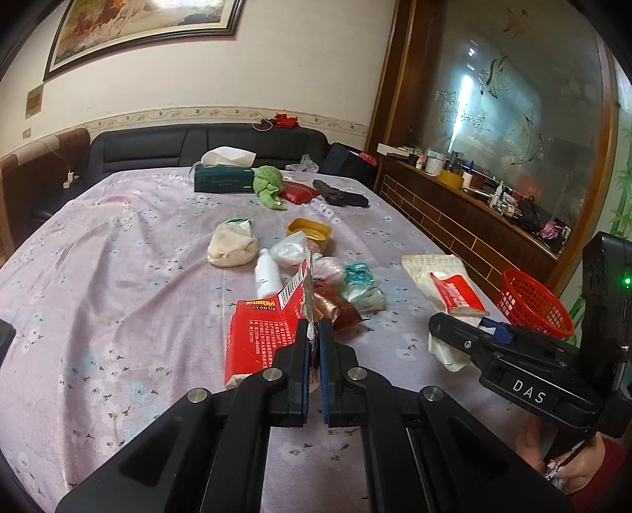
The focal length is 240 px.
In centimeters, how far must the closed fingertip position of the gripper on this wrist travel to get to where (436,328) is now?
9.1

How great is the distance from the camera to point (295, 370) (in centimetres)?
7.7

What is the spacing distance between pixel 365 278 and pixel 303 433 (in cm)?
19.9

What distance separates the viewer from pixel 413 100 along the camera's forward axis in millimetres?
1163

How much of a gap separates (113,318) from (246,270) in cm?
17.6

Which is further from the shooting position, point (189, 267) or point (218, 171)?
point (218, 171)

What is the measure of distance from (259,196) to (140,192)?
0.29 m

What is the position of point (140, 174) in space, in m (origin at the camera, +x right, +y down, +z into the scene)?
(-0.516, -0.260, 0.547)

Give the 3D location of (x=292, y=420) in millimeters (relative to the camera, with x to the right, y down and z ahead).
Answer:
(-7, 48, 63)

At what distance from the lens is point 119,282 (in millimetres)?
223

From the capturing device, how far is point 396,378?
0.667ft

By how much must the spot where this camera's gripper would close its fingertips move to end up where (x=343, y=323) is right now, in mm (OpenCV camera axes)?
(28, 24, 99)

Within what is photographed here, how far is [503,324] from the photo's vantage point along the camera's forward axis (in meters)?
0.15

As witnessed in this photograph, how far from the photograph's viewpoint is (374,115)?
1413 millimetres

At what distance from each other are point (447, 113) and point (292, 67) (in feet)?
3.64

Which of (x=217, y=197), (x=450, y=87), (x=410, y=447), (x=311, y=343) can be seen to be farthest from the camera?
(x=450, y=87)

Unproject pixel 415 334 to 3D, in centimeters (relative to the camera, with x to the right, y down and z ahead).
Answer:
(11.7, 8.4, 25.7)

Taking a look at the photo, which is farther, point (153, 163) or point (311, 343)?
point (153, 163)

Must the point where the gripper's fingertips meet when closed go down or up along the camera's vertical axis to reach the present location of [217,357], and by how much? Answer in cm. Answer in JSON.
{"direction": "down", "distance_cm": 4.8}

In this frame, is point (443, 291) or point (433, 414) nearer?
point (433, 414)

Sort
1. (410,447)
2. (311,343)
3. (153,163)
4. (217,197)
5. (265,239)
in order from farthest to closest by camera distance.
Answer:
(153,163), (217,197), (265,239), (311,343), (410,447)

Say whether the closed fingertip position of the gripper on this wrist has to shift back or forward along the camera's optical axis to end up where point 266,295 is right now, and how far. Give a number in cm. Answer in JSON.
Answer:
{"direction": "forward", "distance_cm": 10.4}

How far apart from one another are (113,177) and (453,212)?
1177 millimetres

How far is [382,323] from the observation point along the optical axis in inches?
10.46

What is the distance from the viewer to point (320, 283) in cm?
26.6

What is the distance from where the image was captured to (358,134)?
5.643 ft

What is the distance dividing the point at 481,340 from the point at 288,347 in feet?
0.37
